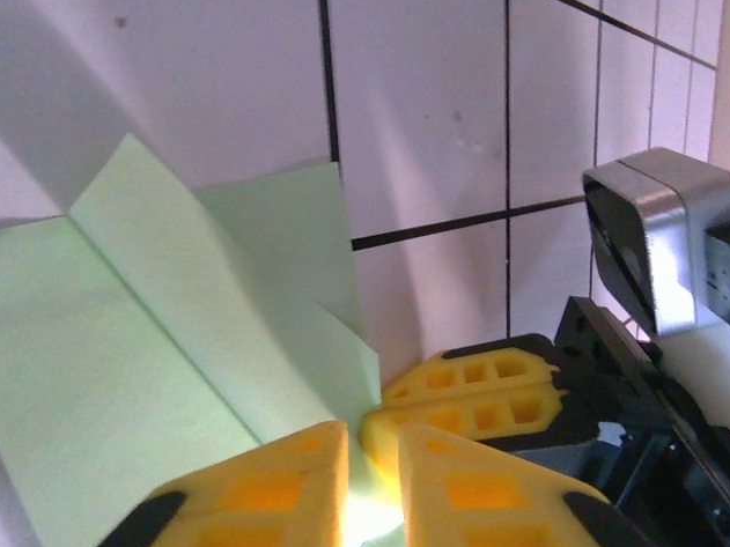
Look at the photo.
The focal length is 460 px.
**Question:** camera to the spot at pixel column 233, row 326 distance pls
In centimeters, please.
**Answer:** 12.1 centimeters.

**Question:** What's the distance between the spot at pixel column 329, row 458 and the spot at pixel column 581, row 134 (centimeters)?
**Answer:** The distance is about 24.5 centimeters.

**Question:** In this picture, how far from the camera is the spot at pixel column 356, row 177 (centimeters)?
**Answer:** Depth: 14.5 centimeters.

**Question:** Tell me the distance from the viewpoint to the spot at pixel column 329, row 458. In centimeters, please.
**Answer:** Roughly 7.4 centimeters from the viewpoint.

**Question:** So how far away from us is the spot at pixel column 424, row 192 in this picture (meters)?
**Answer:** Approximately 0.168 meters.

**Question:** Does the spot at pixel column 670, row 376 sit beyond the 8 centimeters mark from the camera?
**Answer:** yep

